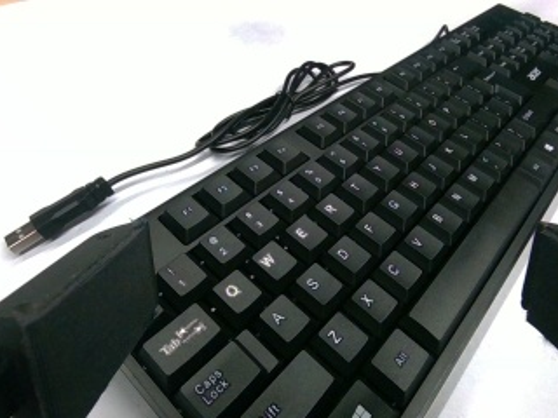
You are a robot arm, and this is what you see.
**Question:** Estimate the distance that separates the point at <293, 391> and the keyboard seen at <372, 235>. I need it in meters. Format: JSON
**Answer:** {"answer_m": 0.070}

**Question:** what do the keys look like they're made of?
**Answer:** they look like they're made of black plastic.

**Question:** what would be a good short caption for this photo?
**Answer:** black wired keyboard on a white surface

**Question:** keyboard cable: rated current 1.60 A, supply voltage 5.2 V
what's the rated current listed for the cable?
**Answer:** 1.60 A

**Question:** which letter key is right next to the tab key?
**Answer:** the q key is right next to tab.

